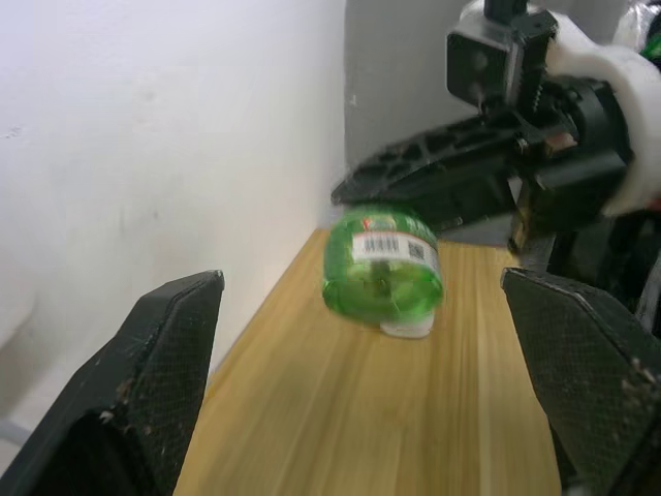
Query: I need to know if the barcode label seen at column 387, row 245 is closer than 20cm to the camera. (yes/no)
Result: Yes.
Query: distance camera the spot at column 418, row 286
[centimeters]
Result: 12.3cm.
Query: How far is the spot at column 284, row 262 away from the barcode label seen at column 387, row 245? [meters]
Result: 0.444m.
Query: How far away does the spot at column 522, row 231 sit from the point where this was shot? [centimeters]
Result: 15.2cm.
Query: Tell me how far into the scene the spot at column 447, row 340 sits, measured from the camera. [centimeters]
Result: 43.2cm.
